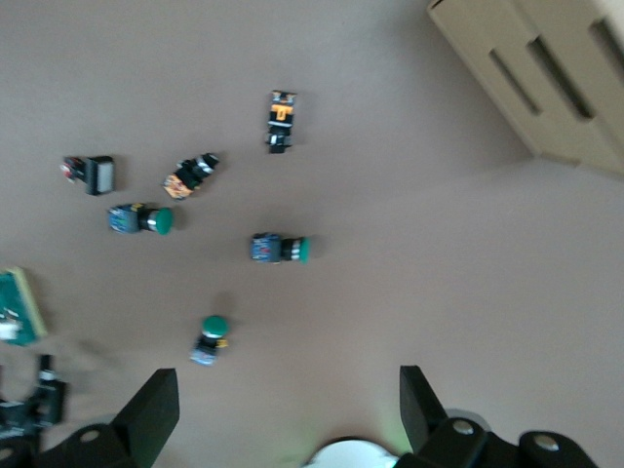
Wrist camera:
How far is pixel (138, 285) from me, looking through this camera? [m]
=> 0.579 meters
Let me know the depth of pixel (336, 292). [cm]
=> 57.8 centimeters
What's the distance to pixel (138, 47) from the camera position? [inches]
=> 18.3 inches
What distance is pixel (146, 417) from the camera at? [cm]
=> 12.0 centimeters
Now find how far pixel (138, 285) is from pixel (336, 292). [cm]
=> 30.5 centimeters
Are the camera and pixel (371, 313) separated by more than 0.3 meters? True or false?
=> True
